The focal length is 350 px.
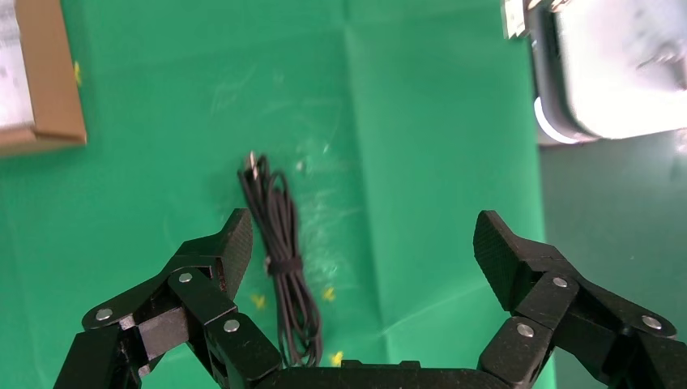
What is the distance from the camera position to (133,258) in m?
0.329

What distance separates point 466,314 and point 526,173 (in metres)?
0.142

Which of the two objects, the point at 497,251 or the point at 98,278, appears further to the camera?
the point at 98,278

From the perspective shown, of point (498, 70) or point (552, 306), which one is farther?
point (498, 70)

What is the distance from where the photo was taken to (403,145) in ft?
1.064

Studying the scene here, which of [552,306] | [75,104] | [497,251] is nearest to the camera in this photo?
[552,306]

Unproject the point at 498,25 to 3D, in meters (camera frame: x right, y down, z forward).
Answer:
(0.141, -0.159, 0.321)

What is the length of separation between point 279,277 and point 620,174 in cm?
34.6

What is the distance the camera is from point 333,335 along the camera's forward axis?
0.328m

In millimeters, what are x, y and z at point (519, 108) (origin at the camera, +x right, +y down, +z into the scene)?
(161, -83, 322)

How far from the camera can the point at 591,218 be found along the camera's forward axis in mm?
343

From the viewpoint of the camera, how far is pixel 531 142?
0.323m

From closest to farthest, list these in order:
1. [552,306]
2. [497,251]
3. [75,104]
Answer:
[552,306] → [497,251] → [75,104]

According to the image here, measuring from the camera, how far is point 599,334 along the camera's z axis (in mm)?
95

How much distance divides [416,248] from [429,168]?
0.075 meters

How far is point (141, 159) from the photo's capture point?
32.7 cm

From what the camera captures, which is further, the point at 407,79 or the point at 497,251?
the point at 407,79

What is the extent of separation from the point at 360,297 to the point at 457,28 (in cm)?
26.3

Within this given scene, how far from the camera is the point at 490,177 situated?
1.062 ft

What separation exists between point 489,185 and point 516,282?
221mm

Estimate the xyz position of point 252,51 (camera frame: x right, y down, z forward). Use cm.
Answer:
(-8.5, -13.6, 32.5)

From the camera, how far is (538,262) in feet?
0.374

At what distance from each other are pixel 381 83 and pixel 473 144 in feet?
0.333
